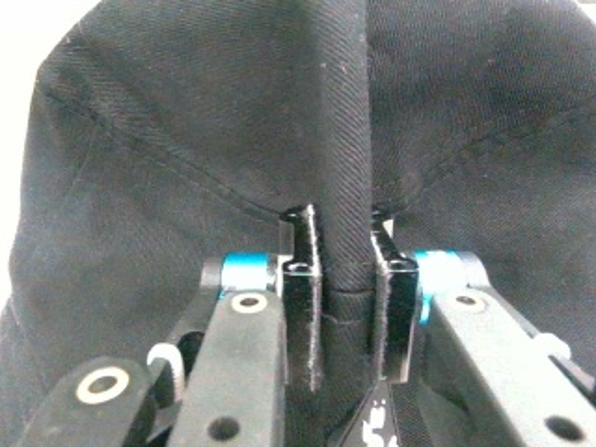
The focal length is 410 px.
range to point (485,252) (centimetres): 11.6
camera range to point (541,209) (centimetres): 11.8
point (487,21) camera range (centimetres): 9.7
